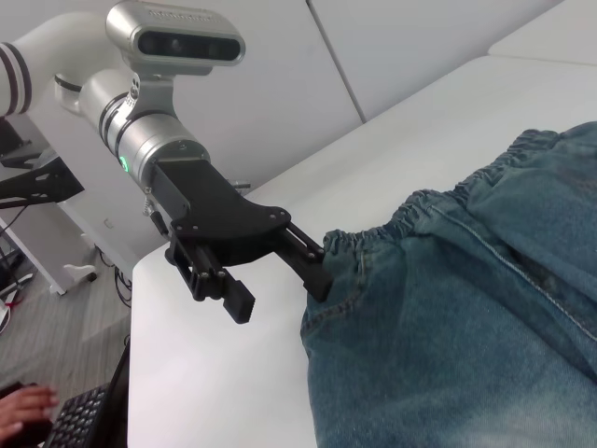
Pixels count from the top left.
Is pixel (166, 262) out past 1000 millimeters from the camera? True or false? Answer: false
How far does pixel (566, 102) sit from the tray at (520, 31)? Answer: I don't see any tray in this image.
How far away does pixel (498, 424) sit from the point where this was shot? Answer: That's 292 millimeters.
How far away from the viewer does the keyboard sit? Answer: The camera is 820 millimeters from the keyboard.
